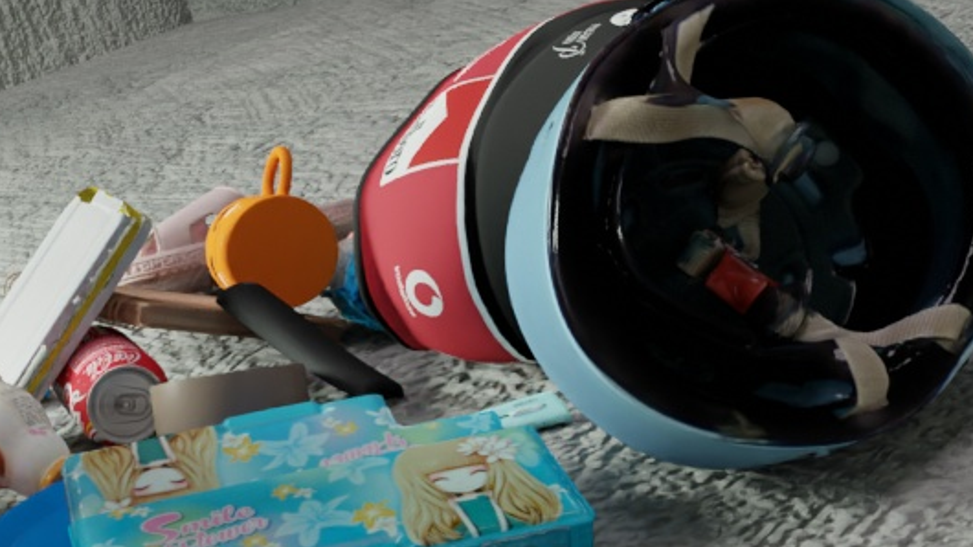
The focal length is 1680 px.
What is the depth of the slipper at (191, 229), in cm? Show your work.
Edge pixels: (143, 288), (350, 197)
Actual span across the view ≈ 18.4 cm
Span in pixels = sqrt((350 - 143)^2 + (288 - 197)^2) = 226 px
Depth = focal length * actual span / span in pixels = 1680 * 18.4 / 226 = 136.8 cm
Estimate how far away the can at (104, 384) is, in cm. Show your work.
Edge pixels: (62, 371), (153, 432)
Actual span across the view ≈ 7.1 cm
Span in pixels = sqrt((153 - 62)^2 + (432 - 371)^2) = 110 px
Depth = focal length * actual span / span in pixels = 1680 * 7.1 / 110 = 108.4 cm
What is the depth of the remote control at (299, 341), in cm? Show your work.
Edge pixels: (228, 286), (386, 399)
Actual span across the view ≈ 12.2 cm
Span in pixels = sqrt((386 - 228)^2 + (399 - 286)^2) = 194 px
Depth = focal length * actual span / span in pixels = 1680 * 12.2 / 194 = 105.6 cm
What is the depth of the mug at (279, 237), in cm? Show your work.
Edge pixels: (287, 147), (288, 305)
Actual span across the view ≈ 11.1 cm
Span in pixels = sqrt((288 - 287)^2 + (305 - 147)^2) = 158 px
Depth = focal length * actual span / span in pixels = 1680 * 11.1 / 158 = 118.0 cm
